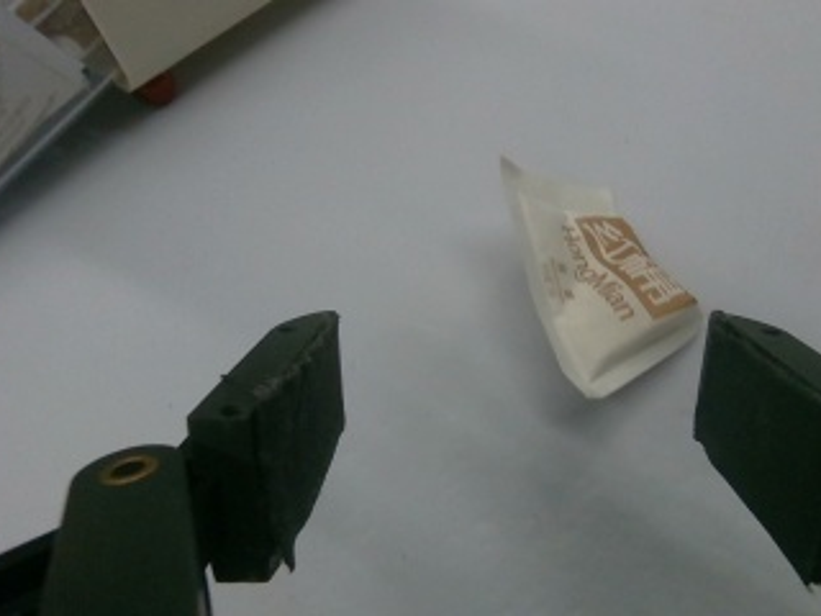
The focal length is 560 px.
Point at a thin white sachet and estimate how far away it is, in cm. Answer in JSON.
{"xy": [619, 314], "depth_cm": 13.8}
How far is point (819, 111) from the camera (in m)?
0.203
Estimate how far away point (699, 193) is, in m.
0.182
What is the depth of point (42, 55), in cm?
17.6
